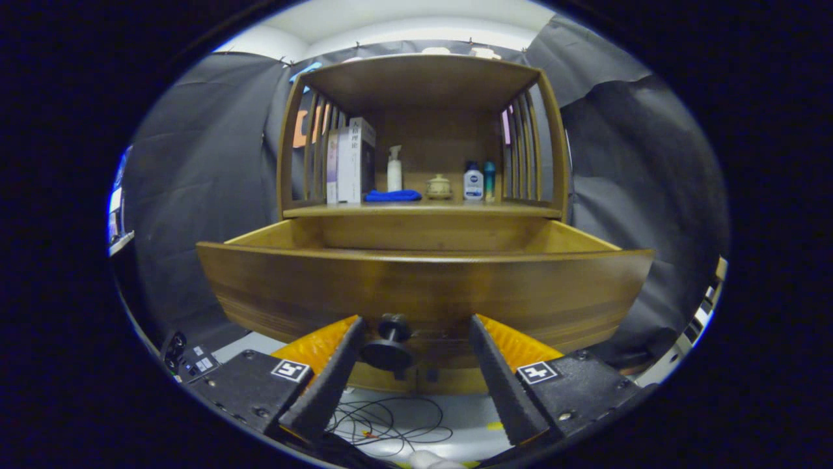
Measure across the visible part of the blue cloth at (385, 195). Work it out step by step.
Actual size ≈ 14.6 cm
Opposite edges: (366, 195), (421, 195)
Size in pixels = 421 - 366 = 55 px
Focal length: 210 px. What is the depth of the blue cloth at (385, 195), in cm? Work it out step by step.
Distance = focal length · actual size / size in pixels = 210 · 14.6 / 55 = 55.7 cm
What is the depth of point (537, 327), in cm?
14.4
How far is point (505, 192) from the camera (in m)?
0.634
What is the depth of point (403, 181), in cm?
67.2
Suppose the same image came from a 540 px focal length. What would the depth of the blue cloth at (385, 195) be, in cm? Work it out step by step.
Distance = focal length · actual size / size in pixels = 540 · 14.6 / 55 = 143.3 cm
